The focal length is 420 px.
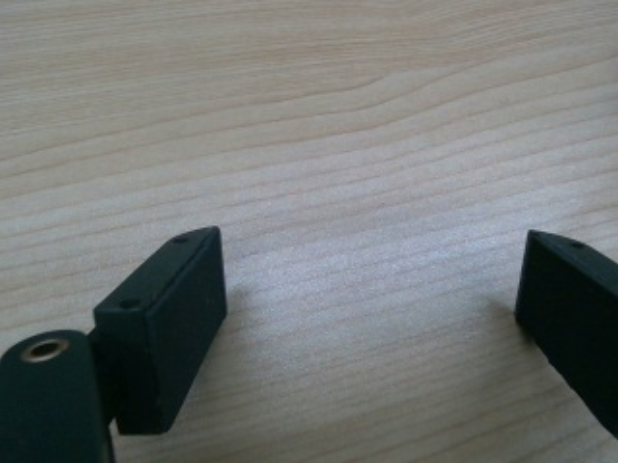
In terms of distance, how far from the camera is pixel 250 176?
0.424ft

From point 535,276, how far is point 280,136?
0.09m

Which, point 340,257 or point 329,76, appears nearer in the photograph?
point 340,257

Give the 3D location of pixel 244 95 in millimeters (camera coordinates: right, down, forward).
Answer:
(-22, -47, 145)

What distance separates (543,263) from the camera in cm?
8.1

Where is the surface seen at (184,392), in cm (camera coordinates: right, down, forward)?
(-2.2, 2.8, 7.4)

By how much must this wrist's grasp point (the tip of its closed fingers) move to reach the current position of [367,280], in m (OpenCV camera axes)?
(0.000, 0.006, -0.001)

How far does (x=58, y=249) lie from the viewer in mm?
120

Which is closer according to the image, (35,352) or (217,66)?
(35,352)

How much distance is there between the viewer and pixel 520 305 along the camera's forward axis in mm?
102

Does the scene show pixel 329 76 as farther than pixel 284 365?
Yes

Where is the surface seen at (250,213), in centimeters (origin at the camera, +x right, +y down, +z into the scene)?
(-1.7, -0.5, 12.3)

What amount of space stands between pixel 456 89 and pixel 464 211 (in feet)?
0.16

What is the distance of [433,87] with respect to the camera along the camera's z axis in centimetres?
14.4

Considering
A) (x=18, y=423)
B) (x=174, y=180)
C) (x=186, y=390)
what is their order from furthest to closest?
(x=174, y=180) > (x=186, y=390) > (x=18, y=423)

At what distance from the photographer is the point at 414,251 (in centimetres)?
11.5

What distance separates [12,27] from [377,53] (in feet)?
0.46

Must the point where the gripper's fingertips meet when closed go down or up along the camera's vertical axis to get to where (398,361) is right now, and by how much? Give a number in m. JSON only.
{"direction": "down", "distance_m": 0.025}

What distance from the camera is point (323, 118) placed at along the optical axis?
139mm

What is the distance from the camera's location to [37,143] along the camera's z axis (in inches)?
5.42

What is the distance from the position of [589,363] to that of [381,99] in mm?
102

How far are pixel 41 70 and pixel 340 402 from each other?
0.499 ft

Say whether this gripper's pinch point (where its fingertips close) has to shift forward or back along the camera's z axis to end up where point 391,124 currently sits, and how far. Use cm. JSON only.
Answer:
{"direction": "forward", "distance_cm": 2.4}

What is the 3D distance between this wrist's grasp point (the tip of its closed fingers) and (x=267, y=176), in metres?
0.04

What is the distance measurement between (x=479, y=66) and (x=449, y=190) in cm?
5.6

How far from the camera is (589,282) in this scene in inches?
2.70

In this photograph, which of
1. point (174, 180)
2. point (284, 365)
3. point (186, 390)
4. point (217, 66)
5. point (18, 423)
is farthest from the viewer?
point (217, 66)
